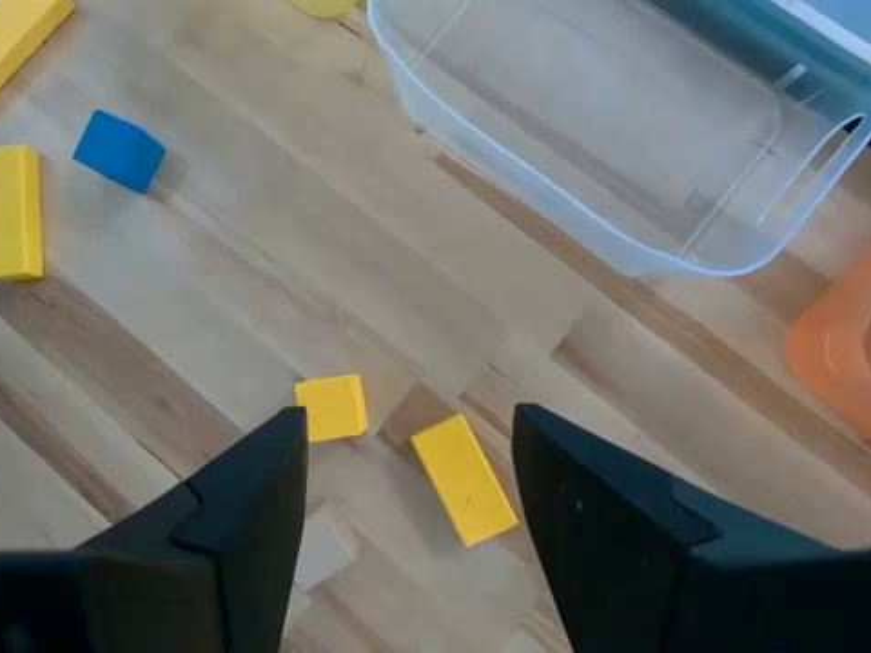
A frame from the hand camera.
If the yellow block at pixel <449, 450> is to end up where the blue block at pixel <118, 151> is now, must it go right or left in the camera view?
[A] right [B] left
Answer: B
Suppose someone mistakenly exchanged the positions of the blue block at pixel <118, 151> and the yellow block at pixel <449, 450>. Would the blue block at pixel <118, 151> end up on the right or left of the yellow block at pixel <449, 450> from this camera's view?
[A] right [B] left
Answer: A
